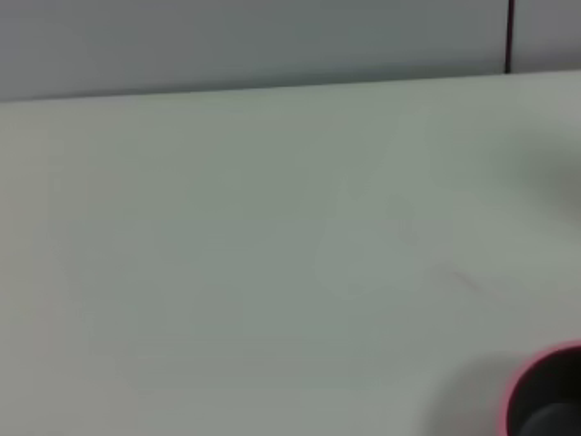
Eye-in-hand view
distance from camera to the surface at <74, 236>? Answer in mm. 626 millimeters
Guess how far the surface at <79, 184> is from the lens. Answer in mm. 652 millimeters
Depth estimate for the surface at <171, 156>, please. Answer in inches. 25.9 inches
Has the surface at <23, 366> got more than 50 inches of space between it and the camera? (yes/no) no
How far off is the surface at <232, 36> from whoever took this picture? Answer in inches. 26.6 inches
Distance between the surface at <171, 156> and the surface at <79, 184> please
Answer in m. 0.061 meters
